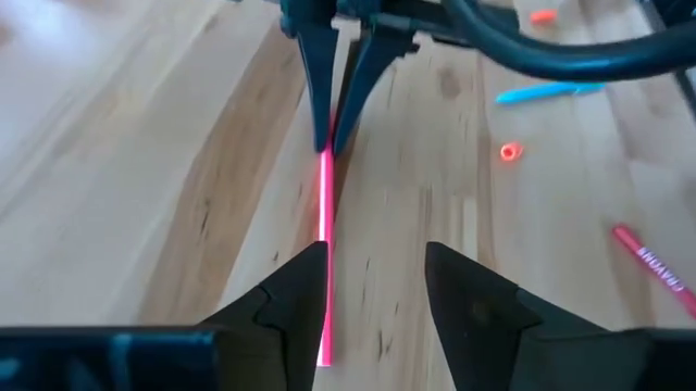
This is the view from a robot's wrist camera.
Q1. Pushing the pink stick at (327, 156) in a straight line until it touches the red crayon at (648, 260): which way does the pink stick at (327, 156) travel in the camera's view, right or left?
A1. Right.

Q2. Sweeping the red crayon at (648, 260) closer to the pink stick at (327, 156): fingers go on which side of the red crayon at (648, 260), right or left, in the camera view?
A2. Right.

